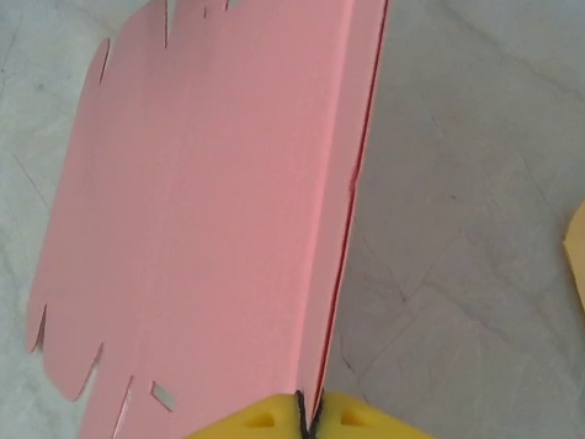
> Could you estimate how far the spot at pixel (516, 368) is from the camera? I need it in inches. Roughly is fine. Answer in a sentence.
The camera is separated from the spot at pixel (516, 368) by 11 in.
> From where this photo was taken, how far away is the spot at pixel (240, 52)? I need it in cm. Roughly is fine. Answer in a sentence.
Looking through the camera, the spot at pixel (240, 52) is about 16 cm away.
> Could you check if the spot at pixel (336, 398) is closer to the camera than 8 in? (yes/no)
yes
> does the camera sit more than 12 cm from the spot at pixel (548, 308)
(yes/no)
yes
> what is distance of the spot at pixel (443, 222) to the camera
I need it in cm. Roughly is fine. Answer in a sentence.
Seen from the camera, the spot at pixel (443, 222) lies at a depth of 32 cm.
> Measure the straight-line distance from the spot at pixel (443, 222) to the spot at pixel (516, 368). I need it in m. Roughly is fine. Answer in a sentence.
The direct distance between the spot at pixel (443, 222) and the spot at pixel (516, 368) works out to 0.10 m.
